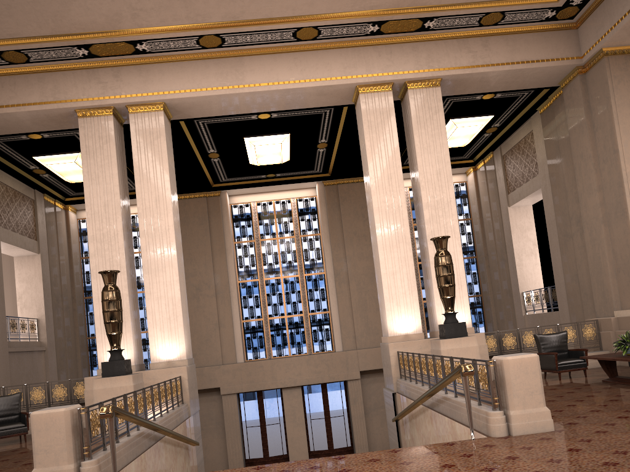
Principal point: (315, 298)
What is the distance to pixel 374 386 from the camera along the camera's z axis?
58.6 ft

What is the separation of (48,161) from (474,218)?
13.2 m

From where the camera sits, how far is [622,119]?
10.8 metres

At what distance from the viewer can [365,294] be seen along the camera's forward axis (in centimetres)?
1777

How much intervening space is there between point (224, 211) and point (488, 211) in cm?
861

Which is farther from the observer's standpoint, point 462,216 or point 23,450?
point 462,216

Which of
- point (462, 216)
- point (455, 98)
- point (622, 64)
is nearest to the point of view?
point (622, 64)

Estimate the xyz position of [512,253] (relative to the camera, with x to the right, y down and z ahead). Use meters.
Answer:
(5.92, -1.34, 16.23)

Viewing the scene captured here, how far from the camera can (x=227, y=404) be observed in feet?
55.8

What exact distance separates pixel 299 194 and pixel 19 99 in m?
9.41

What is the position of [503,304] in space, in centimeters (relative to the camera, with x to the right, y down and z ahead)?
(600, 20, 1724)

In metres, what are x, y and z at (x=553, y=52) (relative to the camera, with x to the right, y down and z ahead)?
(5.02, -5.18, 11.41)

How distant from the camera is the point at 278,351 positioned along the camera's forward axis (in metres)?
18.1

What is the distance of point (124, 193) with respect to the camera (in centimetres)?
1129

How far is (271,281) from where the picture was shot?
1831 centimetres

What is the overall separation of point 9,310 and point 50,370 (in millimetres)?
4003

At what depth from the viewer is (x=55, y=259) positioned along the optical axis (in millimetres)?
16444

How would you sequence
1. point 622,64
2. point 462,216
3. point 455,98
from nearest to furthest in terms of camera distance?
1. point 622,64
2. point 455,98
3. point 462,216

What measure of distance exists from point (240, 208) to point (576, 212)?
1048cm

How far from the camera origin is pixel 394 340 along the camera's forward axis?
10938 mm

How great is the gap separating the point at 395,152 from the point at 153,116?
16.5 feet

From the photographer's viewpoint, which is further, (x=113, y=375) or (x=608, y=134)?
(x=608, y=134)

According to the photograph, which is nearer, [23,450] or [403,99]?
[23,450]
